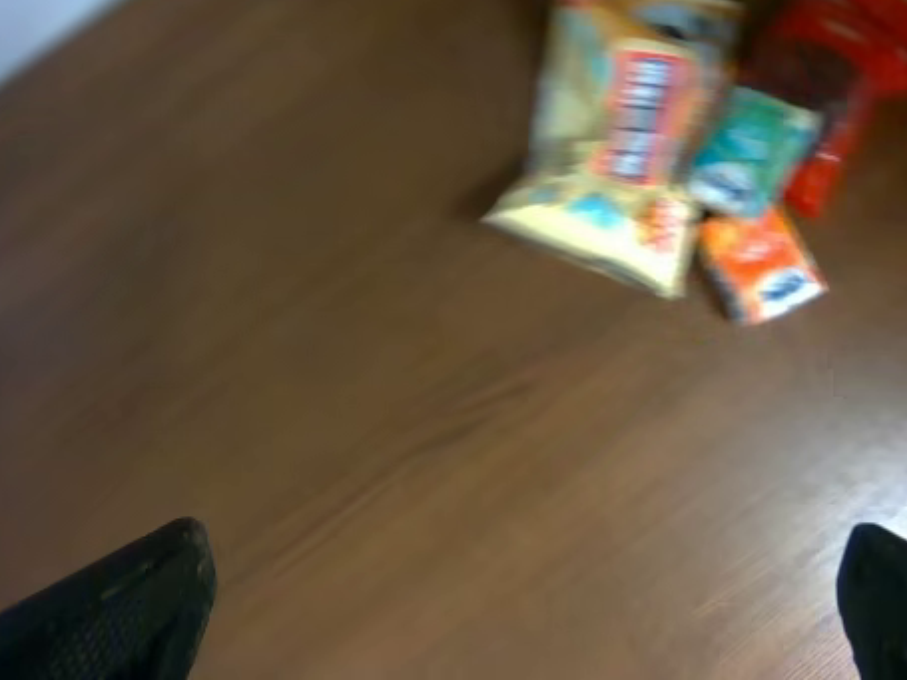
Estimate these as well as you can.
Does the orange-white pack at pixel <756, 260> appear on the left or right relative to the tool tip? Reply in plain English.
Relative to my fingers, the orange-white pack at pixel <756, 260> is on my right.
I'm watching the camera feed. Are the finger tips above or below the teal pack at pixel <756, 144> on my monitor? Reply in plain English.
In the 2D image, the finger tips are below the teal pack at pixel <756, 144>.
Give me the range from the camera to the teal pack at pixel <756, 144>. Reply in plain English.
The range from the camera to the teal pack at pixel <756, 144> is 42.4 centimetres.
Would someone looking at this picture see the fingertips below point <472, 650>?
No.
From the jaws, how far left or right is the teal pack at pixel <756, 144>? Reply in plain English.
With respect to the gripper tips, the lateral displacement of the teal pack at pixel <756, 144> is 15.1 centimetres right.
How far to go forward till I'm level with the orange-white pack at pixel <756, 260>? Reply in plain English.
Depth-wise, along the approach, the orange-white pack at pixel <756, 260> lies in front of the fingers by 34.3 centimetres.
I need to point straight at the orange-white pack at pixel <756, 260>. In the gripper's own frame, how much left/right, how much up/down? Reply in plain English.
The alignment correction needed for the orange-white pack at pixel <756, 260> in the tool frame is 15.6 centimetres right and 7.4 centimetres down.
